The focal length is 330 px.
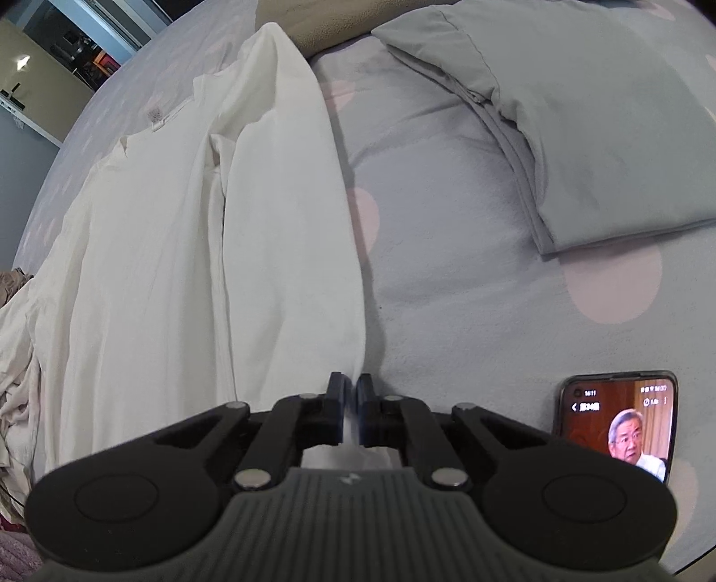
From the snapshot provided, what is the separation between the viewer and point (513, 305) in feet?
0.503

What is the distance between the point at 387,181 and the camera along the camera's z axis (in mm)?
203

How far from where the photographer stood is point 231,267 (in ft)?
0.661

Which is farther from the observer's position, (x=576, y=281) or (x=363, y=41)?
(x=363, y=41)

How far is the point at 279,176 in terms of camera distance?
8.47 inches

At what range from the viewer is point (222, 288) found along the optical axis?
0.204 metres

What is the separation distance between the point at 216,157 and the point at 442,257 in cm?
18.6

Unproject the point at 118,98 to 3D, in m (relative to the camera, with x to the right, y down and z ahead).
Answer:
(-0.690, -0.599, 0.665)

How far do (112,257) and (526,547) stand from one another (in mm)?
423

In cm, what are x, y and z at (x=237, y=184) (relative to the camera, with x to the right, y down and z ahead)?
(-8.2, -8.4, 21.9)

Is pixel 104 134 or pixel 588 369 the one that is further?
pixel 104 134

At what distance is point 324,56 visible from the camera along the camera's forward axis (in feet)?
0.949

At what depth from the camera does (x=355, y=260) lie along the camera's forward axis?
0.593 ft

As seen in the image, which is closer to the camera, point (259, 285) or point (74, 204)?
point (259, 285)

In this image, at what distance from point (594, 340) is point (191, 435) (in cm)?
17.1

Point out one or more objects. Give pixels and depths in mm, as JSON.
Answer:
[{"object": "grey folded garment", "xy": [582, 134], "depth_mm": 143}, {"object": "phone", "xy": [620, 421], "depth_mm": 110}]

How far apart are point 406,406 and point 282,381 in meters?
0.095

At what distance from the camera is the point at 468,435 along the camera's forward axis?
7.5 cm
